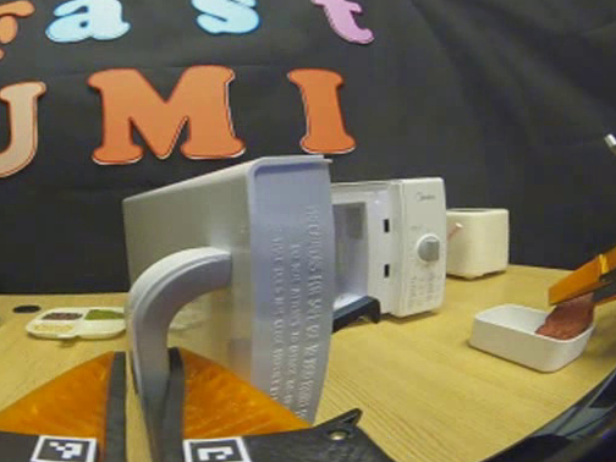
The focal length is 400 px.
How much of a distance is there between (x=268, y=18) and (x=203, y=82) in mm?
312

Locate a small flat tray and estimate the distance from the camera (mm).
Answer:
(78, 323), 534 mm

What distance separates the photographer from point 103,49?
2.668 ft

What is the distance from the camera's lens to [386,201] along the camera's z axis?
0.529 metres

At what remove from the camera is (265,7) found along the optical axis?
3.180ft

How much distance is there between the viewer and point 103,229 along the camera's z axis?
82.8 centimetres

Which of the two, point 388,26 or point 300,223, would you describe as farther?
point 388,26

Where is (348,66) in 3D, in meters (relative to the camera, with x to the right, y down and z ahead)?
(0.149, -0.486, 0.988)

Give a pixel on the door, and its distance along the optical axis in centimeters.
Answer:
(262,268), 11.5 centimeters

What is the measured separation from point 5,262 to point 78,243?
0.672 feet

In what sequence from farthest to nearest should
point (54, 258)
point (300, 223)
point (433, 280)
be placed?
point (54, 258)
point (433, 280)
point (300, 223)

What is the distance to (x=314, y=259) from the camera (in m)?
0.125

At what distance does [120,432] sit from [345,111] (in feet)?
3.256

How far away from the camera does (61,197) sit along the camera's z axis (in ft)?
2.574

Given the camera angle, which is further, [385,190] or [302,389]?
[385,190]

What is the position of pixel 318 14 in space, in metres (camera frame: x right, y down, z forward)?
(0.097, -0.693, 0.995)

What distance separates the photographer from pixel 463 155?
3.363 feet

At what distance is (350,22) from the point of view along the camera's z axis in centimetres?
101.0

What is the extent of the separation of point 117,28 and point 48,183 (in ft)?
1.747
